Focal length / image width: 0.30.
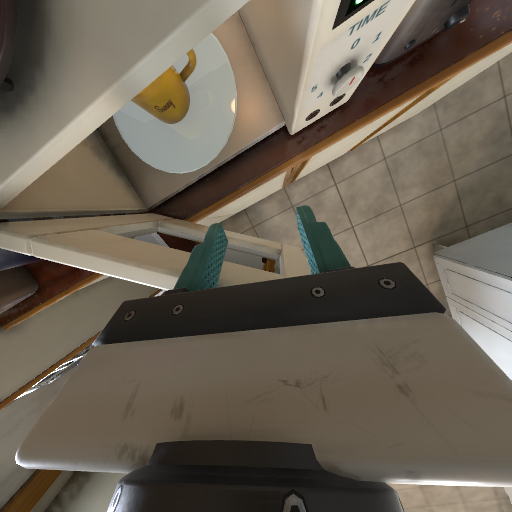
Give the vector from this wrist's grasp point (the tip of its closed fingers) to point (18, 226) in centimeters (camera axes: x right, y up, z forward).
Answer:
(-24.0, 0.4, 2.9)

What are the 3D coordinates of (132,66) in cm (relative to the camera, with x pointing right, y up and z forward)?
(-8.1, 12.4, 11.8)

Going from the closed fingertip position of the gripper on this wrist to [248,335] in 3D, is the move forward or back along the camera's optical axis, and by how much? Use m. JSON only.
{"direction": "back", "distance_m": 0.098}

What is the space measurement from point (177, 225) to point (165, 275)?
210 millimetres

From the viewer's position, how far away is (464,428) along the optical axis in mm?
30

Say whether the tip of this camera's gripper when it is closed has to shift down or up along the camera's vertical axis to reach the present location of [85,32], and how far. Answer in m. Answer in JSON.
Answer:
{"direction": "up", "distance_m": 0.118}

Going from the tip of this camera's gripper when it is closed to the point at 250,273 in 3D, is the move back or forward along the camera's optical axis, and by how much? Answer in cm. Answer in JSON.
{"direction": "forward", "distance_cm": 4.1}

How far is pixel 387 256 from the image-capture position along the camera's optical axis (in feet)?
4.088

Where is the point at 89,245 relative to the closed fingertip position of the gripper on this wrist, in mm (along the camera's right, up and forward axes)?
(-163, -15, 22)

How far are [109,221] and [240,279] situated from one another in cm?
23.3

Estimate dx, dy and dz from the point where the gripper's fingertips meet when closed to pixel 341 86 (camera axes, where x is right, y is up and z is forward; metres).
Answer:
(0.091, 0.162, 0.049)

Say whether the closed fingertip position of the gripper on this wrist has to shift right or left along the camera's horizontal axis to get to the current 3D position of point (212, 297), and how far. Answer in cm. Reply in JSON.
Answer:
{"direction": "left", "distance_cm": 2.0}

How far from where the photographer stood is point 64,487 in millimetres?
1443

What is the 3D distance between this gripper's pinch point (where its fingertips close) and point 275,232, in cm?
115.5

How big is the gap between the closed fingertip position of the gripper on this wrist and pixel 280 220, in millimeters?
1146

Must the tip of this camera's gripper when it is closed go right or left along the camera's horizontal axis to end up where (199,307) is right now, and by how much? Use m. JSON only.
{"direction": "left", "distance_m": 0.024}

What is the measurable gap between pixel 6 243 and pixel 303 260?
1.084 ft

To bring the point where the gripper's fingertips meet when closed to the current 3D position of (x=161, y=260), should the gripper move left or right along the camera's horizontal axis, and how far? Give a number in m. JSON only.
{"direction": "left", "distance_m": 0.095}

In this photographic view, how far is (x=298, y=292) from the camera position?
6.1cm

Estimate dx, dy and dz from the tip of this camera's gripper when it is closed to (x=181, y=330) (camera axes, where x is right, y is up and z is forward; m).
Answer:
(-0.028, -0.050, -0.091)
